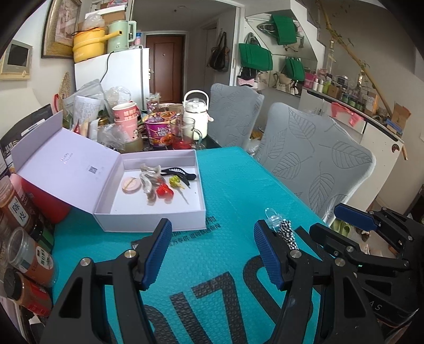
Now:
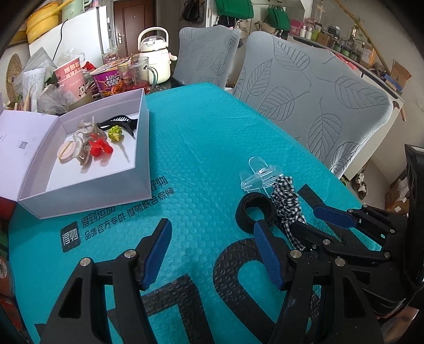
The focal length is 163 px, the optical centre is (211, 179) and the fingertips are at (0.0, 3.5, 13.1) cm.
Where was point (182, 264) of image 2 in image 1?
[224, 268]
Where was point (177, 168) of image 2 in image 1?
[221, 212]
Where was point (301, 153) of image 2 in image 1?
[300, 206]
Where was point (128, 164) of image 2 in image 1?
[188, 206]
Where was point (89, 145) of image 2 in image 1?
[154, 186]
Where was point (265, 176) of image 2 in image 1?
[274, 220]
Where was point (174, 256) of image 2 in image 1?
[220, 263]
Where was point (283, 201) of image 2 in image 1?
[284, 234]
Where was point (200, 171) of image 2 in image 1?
[236, 215]
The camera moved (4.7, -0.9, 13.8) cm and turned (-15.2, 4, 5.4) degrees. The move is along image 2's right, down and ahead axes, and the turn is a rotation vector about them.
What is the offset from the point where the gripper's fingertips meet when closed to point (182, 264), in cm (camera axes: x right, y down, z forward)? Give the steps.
In image 1: (224, 268)
Lens distortion: too large to triangulate
Depth ≈ 14.7 cm
Right of the camera ≈ -2.9 cm
Down from the camera ≈ 8.6 cm
Offset = (right, down, depth) - fingertips = (-2.9, 8.6, 14.7) - (0.0, 3.5, 13.1) = (-2.9, 5.1, 1.6) cm
If I closed now, would that point be between the fingertips? no
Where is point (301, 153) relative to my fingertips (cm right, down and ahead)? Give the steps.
In image 1: (300, 206)
Lens distortion: too large to triangulate
Depth ≈ 24.3 cm
Right of the camera ≈ 15.4 cm
Down from the camera ≈ -4.3 cm
Offset = (right, down, depth) - fingertips = (15.4, -4.3, 24.3) - (0.0, 3.5, 13.1) = (15.4, -7.8, 11.2) cm
If I closed now, would that point be between the fingertips? no
